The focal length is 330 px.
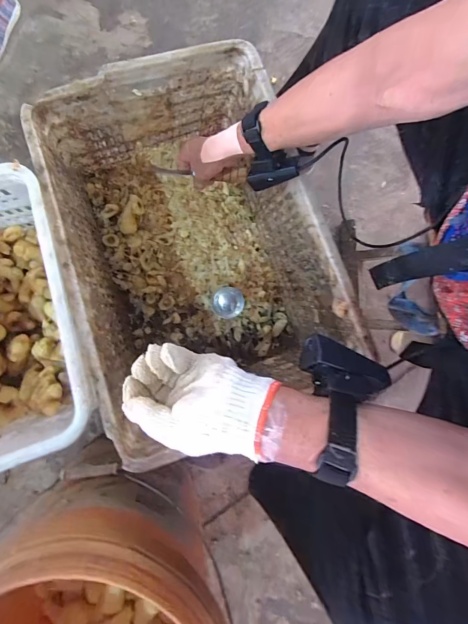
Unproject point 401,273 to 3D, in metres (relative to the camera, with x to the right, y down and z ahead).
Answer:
(0.199, -0.060, 0.441)

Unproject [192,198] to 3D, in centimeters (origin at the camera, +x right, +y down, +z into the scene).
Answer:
(-9.1, -24.7, 65.0)

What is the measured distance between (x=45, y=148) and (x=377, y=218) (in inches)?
27.28

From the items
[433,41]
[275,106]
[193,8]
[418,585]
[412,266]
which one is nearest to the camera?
[433,41]

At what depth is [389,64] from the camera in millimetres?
260

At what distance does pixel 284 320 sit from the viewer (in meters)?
0.718

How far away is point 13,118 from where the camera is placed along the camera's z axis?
0.616m

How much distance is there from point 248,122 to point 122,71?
0.211 metres

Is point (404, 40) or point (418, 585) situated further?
point (418, 585)

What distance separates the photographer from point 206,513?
0.714 metres

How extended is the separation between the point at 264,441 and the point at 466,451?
142 millimetres

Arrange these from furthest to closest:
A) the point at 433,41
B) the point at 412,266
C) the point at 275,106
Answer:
the point at 412,266
the point at 275,106
the point at 433,41

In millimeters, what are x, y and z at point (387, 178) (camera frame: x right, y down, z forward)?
(343, -326, 775)

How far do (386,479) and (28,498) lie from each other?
2.200ft

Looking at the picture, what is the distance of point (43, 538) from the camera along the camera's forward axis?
0.353 meters

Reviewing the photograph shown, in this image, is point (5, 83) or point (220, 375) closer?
point (220, 375)

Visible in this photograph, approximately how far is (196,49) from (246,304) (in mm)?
461

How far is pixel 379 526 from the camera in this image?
0.366 m

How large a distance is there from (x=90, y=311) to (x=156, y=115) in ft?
1.186

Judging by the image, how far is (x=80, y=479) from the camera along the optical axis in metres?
0.494

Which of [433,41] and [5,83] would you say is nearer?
[433,41]

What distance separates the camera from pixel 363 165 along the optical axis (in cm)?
76.2

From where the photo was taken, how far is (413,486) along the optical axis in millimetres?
283
